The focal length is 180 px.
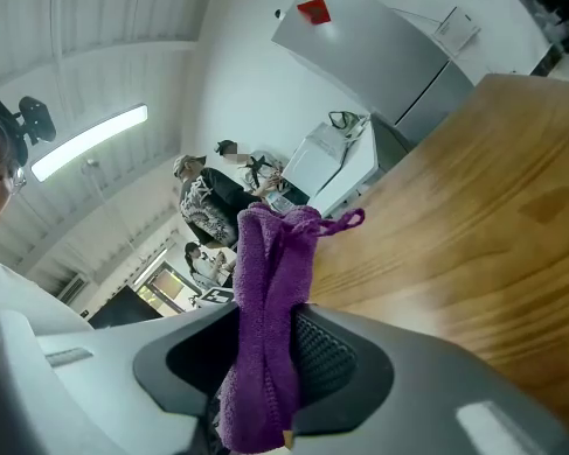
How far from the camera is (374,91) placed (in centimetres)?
77.1

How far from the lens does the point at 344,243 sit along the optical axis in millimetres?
455

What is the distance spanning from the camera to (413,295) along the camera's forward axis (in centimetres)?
19.3

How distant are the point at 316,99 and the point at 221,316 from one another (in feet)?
6.107

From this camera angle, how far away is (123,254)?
2913 millimetres

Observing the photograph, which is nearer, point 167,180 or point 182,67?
point 182,67

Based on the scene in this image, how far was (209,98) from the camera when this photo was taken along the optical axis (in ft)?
5.875

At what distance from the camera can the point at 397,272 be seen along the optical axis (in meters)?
0.241

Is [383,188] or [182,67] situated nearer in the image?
[383,188]

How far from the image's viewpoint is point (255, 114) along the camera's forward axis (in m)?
1.763

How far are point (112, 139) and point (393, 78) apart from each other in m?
2.791

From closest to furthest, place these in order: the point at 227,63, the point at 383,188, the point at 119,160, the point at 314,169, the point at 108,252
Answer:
the point at 383,188 → the point at 314,169 → the point at 227,63 → the point at 119,160 → the point at 108,252

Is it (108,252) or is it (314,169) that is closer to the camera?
(314,169)

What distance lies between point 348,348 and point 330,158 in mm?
989

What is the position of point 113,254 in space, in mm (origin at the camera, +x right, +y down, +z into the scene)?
(-3506, 611, 2708)

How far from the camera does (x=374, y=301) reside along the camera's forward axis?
0.245 metres

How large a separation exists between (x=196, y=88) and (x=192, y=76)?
17.0 centimetres

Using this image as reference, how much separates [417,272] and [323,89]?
1730 millimetres

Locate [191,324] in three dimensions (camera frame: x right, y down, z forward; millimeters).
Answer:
(-42, 45, 69)

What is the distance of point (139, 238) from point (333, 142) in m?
4.173

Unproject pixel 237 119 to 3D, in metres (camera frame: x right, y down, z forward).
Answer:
(-0.552, -1.315, 1.884)

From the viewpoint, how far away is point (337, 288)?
35.3 cm

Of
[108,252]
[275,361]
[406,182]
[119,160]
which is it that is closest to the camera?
[275,361]
